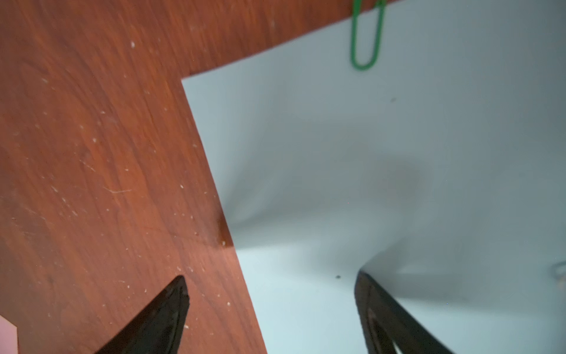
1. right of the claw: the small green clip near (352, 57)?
Yep
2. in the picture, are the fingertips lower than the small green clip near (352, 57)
Yep
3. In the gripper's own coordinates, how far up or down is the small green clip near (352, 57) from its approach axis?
Up 3.6 inches
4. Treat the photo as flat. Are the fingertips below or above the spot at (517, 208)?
Below
